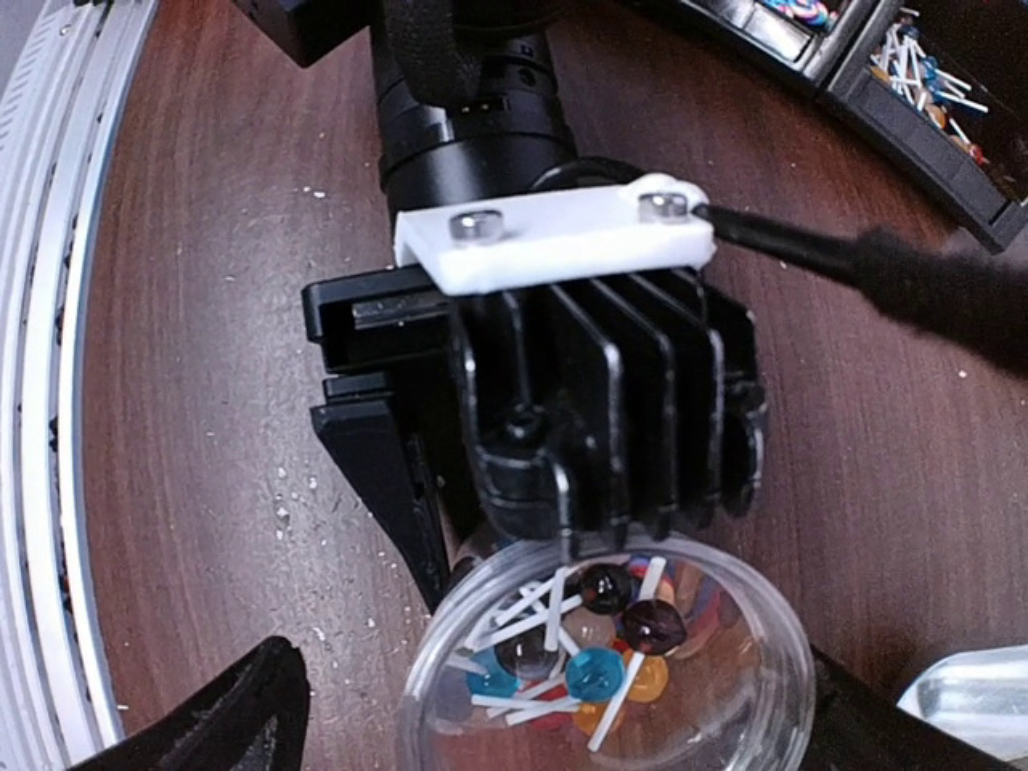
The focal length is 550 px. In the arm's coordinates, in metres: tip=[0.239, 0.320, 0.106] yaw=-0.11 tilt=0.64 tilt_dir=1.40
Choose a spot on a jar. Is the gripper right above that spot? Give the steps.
Jar: at (604, 660)
Going straight down, the gripper lands at: (525, 641)
Gap right in the picture ≈ 0.019 m
Gap up in the picture ≈ -0.005 m
Picture right, in the arm's axes = (cos(yaw), sin(yaw)) = (cos(-0.11), sin(-0.11)) = (0.994, -0.110)
Picture up, in the arm's axes = (-sin(yaw), cos(yaw)) = (0.110, 0.994)
Move = gap right * picture right + gap up * picture up = 0.019 * (0.994, -0.110) + (-0.005) * (0.110, 0.994) = (0.018, -0.007) m
Goal = tip + move = (0.239, 0.320) + (0.018, -0.007) = (0.257, 0.313) m
Length of the move = sqrt(0.018^2 + (-0.007)^2) = 0.019 m
Lined up (within 0.02 m)? 0.019 < 0.02, so yes
